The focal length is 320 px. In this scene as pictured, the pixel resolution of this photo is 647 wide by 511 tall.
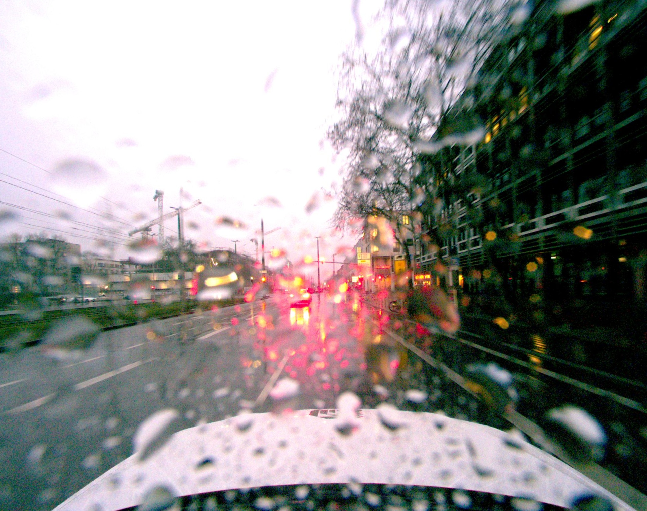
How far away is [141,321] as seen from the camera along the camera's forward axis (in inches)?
598

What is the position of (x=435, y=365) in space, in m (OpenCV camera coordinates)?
(2.17, 2.13, 6.12)

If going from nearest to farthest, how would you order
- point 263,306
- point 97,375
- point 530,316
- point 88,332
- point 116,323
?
1. point 97,375
2. point 88,332
3. point 530,316
4. point 116,323
5. point 263,306

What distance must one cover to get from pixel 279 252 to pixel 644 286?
1693 inches

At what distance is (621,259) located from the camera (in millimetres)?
22081

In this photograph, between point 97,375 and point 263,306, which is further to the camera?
point 263,306

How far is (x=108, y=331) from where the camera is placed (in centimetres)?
1233

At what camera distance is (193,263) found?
25762mm

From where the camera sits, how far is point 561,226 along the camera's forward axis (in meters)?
19.6

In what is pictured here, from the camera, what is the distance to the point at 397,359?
63.0 feet

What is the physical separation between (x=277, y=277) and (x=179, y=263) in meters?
30.6

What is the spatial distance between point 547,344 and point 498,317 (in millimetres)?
6222

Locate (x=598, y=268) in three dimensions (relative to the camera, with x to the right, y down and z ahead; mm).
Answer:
(18646, 875, 21641)

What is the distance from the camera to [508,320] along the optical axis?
12.6 m

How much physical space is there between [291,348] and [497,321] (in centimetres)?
914

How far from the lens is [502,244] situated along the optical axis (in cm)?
2429

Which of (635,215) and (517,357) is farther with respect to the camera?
(635,215)

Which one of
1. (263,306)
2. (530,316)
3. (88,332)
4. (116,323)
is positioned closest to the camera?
(88,332)

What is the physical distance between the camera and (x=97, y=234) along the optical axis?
614 inches

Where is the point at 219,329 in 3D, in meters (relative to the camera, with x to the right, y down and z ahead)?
(-4.02, 2.84, 12.38)

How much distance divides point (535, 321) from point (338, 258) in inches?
1588

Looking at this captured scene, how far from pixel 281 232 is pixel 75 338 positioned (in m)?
41.2

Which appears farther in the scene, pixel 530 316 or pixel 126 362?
pixel 530 316
